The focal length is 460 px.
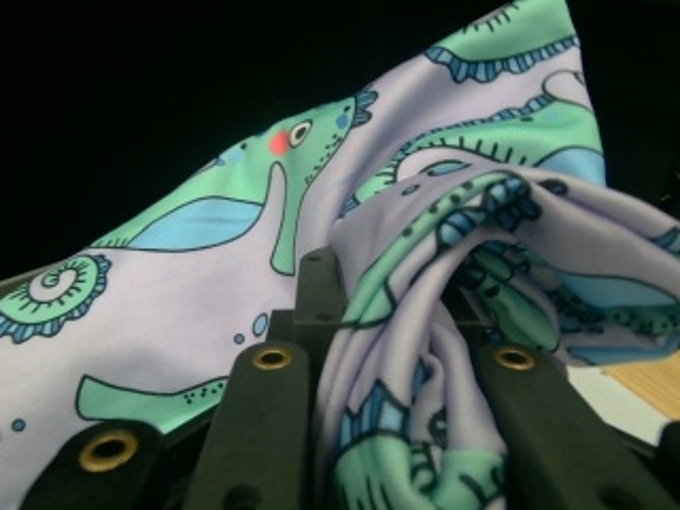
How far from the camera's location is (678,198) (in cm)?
142.2

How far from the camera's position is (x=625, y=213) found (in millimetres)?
82

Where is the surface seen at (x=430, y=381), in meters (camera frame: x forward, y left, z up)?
(0.069, -0.013, -0.019)

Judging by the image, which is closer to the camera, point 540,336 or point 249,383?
point 249,383

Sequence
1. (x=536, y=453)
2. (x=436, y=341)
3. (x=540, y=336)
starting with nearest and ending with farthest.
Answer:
(x=536, y=453), (x=436, y=341), (x=540, y=336)

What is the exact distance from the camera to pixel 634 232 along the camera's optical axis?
83 mm

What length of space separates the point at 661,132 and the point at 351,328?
4.811 feet

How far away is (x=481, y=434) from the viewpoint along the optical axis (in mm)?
61

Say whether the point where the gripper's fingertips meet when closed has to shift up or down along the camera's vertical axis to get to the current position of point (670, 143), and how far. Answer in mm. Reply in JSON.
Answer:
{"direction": "up", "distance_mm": 300}

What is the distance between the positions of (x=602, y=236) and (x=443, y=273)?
1.22 inches

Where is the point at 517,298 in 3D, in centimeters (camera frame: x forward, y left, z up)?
(9.7, -3.7, -0.9)

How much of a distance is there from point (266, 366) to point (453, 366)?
2.9cm

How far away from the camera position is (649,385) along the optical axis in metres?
0.311

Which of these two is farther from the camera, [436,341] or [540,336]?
[540,336]

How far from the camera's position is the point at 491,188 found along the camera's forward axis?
0.078 meters

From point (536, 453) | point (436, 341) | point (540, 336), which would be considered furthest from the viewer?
point (540, 336)

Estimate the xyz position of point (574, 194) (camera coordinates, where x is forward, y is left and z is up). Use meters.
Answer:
(0.081, -0.041, 0.011)

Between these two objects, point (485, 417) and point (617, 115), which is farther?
point (617, 115)

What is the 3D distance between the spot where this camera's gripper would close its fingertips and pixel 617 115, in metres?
1.413

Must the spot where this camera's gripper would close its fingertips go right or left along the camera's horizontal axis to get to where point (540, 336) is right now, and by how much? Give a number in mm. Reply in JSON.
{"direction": "right", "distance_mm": 37}

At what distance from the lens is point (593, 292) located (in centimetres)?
9.0

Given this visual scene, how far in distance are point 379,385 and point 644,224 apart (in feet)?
0.187

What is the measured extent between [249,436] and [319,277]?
0.143ft

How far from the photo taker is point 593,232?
82mm

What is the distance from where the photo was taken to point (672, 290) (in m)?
0.085

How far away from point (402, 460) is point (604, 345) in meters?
0.065

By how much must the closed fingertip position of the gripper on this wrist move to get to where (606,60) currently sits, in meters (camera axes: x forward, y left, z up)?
(1.080, -0.677, 0.505)
